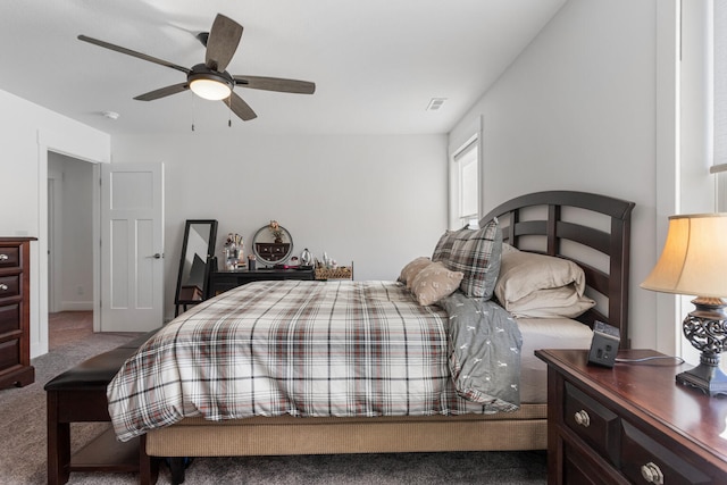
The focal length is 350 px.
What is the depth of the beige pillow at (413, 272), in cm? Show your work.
Edge pixels: (427, 257), (404, 284)
Actual size ≈ 26.2 cm
Size in the image = √((427 - 404)² + (284 - 257)²) = 35 px
Depth = focal length × actual size / size in the image = 350 × 26.2 / 35 = 262.0 cm
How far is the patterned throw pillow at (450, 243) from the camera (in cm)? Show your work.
Edge pixels: (431, 258), (468, 225)
Actual size ≈ 35.6 cm
Size in the image = √((468 - 431)² + (258 - 225)²) = 50 px
Depth = focal length × actual size / size in the image = 350 × 35.6 / 50 = 249.2 cm
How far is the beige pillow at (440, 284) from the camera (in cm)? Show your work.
Edge pixels: (418, 303), (462, 272)
Actual size ≈ 28.6 cm
Size in the image = √((462 - 418)² + (303 - 272)²) = 54 px
Depth = focal length × actual size / size in the image = 350 × 28.6 / 54 = 185.4 cm
